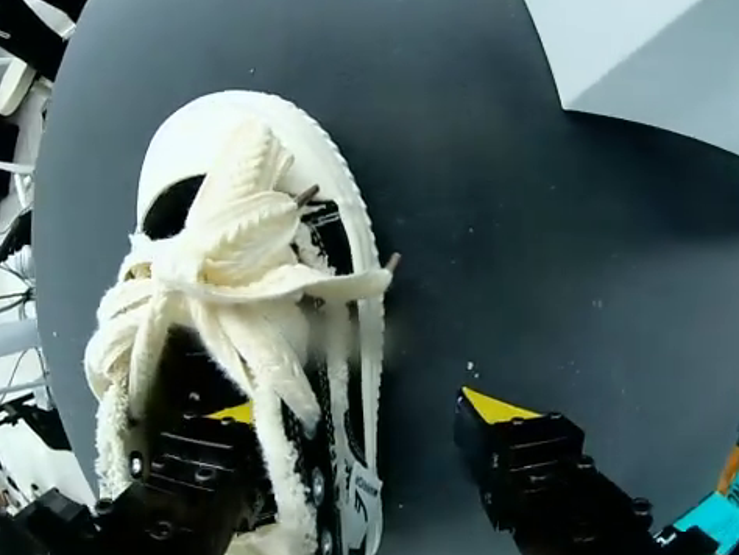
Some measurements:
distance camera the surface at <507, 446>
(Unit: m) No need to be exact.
Maybe 0.07 meters.
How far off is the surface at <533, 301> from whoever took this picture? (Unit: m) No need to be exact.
I'd say 0.15 meters.
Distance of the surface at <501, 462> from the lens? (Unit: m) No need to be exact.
Somewhere near 0.07 meters.
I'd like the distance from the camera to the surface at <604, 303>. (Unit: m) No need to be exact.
Somewhere near 0.15 meters.
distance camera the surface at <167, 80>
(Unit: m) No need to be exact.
Looks like 0.14 meters.
